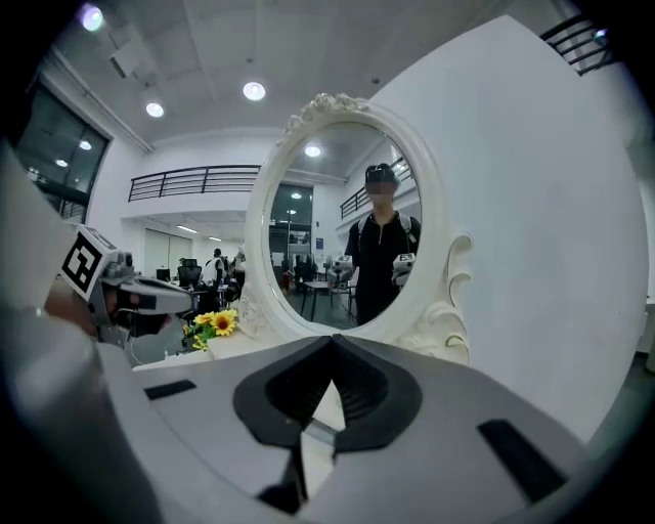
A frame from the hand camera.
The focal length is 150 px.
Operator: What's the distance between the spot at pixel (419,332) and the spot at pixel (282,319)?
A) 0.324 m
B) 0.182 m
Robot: A) 0.324 m
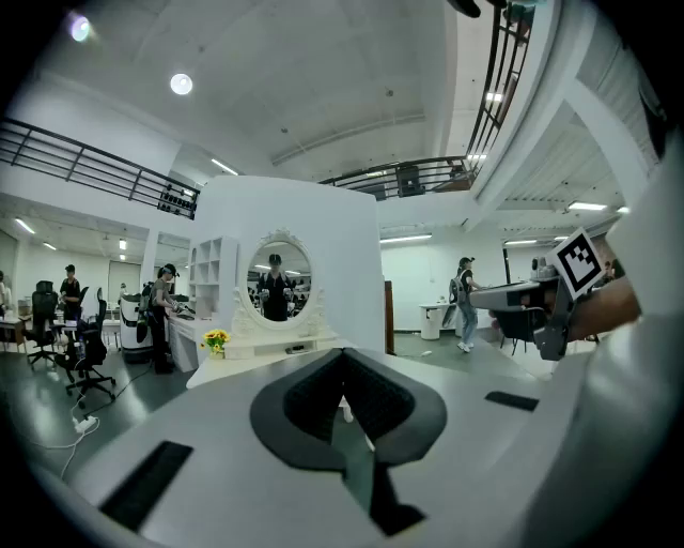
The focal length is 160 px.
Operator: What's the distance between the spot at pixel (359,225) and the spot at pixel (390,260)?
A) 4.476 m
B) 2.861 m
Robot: B) 2.861 m
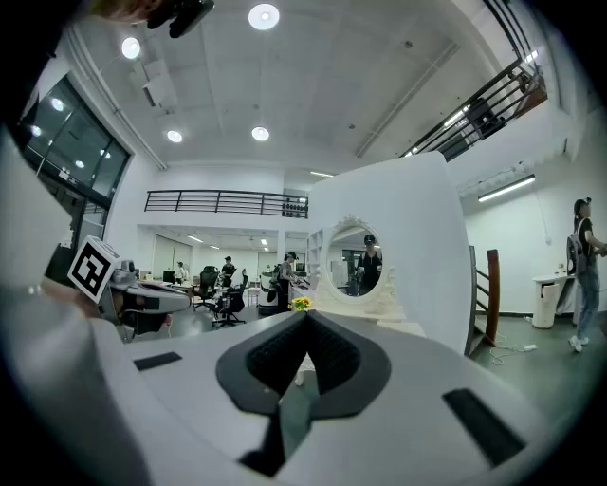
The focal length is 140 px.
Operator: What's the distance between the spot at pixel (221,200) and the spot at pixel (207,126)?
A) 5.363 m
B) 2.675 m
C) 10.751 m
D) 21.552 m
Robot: B) 2.675 m
